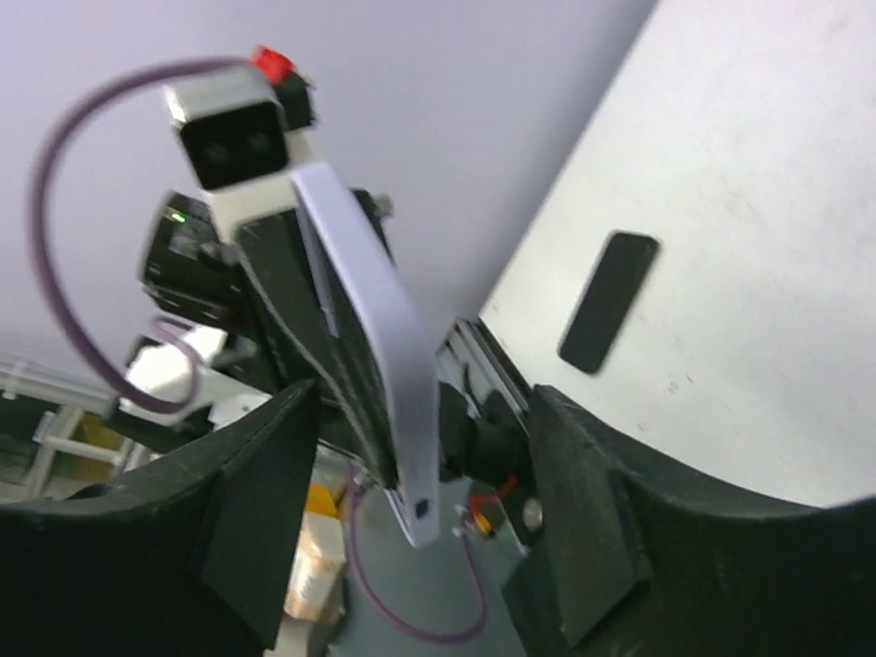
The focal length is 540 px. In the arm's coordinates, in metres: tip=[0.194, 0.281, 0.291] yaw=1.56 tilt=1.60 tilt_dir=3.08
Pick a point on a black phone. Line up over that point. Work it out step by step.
Black phone: pixel (627, 253)
Where the gripper would land: right of the picture
Gap right in the picture ~ -0.088 m
Gap up in the picture ~ 0.336 m
Picture right, in the arm's axes = (cos(yaw), sin(yaw)) = (cos(1.56), sin(1.56)) = (0.011, 1.000)
Picture up, in the arm's axes = (-sin(yaw), cos(yaw)) = (-1.000, 0.011)
Move = gap right * picture right + gap up * picture up = -0.088 * (0.011, 1.000) + 0.336 * (-1.000, 0.011) = (-0.337, -0.084) m
Goal = tip + move = (0.194, 0.281) + (-0.337, -0.084) = (-0.143, 0.197) m
Length of the move = sqrt((-0.337)**2 + (-0.084)**2) = 0.347 m
Lined up to begin with (within 0.02 m)? 0.347 >= 0.02, so no
